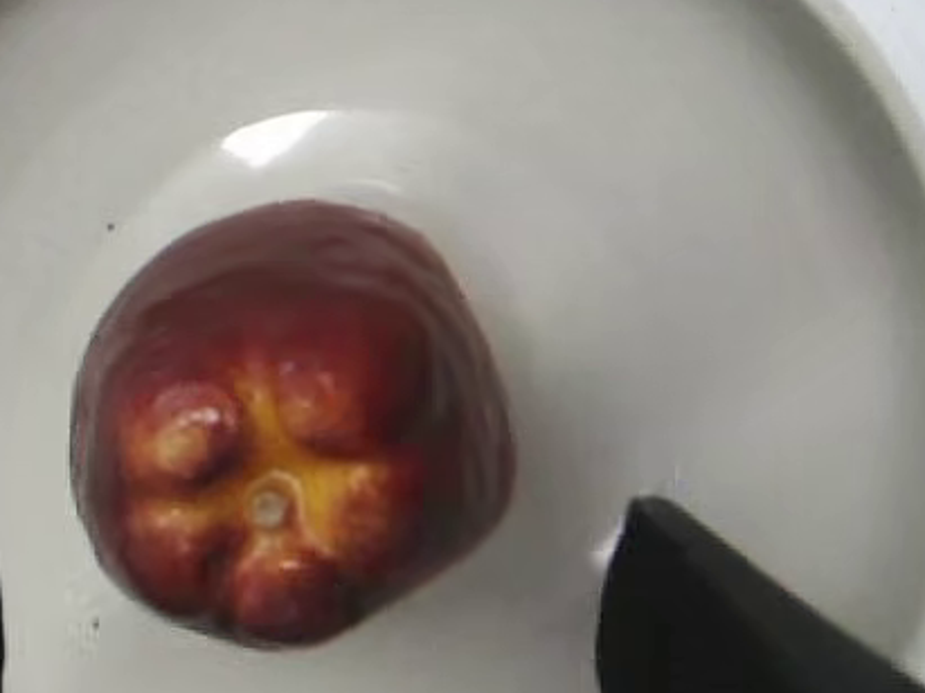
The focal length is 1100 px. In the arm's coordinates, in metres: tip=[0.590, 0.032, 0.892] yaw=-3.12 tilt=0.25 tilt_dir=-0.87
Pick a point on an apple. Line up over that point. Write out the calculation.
Apple: at (289, 419)
Spot straight below the gripper: (339, 505)
Offset right in the picture ≈ -0.007 m
Offset up in the picture ≈ 0.011 m
Picture right, in the arm's axes = (cos(yaw), sin(yaw)) = (cos(-3.12), sin(-3.12)) = (-1.000, -0.022)
Picture up, in the arm's axes = (-sin(yaw), cos(yaw)) = (0.022, -1.000)
Move = offset right × picture right + offset up × picture up = -0.007 × (-1.000, -0.022) + 0.011 × (0.022, -1.000) = (0.007, -0.011) m
Goal = tip + move = (0.590, 0.032) + (0.007, -0.011) = (0.597, 0.021) m
Distance to move = √(0.007² + (-0.011)²) = 0.013 m
Already lined up (within 0.02 m)? 0.013 < 0.02, so yes
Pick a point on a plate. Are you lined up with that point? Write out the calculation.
Plate: at (766, 205)
Spot straight below the gripper: (339, 505)
Offset right in the picture ≈ 0.071 m
Offset up in the picture ≈ 0.033 m
Picture right, in the arm's axes = (cos(yaw), sin(yaw)) = (cos(-3.12), sin(-3.12)) = (-1.000, -0.022)
Picture up, in the arm's axes = (-sin(yaw), cos(yaw)) = (0.022, -1.000)
Move = offset right × picture right + offset up × picture up = 0.071 × (-1.000, -0.022) + 0.033 × (0.022, -1.000) = (-0.070, -0.035) m
Goal = tip + move = (0.590, 0.032) + (-0.070, -0.035) = (0.520, -0.003) m
Distance to move = √((-0.070)² + (-0.035)²) = 0.078 m
Lined up (within 0.02 m)? 0.078 ≥ 0.02, so no
